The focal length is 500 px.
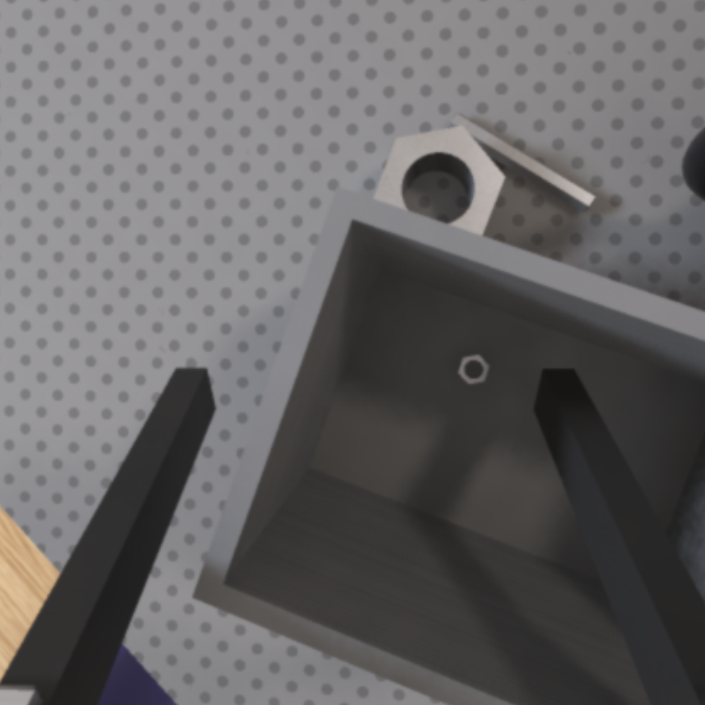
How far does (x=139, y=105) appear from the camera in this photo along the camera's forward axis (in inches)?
7.73

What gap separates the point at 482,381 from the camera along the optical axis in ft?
0.583

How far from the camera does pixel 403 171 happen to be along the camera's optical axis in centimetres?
16.5

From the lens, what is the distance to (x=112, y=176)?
19.9 cm

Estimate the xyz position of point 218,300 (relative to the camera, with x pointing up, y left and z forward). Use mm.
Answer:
(21, 52, 196)

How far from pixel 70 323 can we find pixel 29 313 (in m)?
0.018

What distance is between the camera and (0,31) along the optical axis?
0.202 metres

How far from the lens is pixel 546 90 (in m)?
0.177

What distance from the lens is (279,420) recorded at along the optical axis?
0.103 metres

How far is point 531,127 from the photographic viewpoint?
7.03 inches

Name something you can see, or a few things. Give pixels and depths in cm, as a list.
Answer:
- bin (475, 502): 18.5 cm
- nut (472, 379): 17.8 cm

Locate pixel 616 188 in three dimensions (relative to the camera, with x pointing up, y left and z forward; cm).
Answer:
(6.0, -9.6, 17.6)
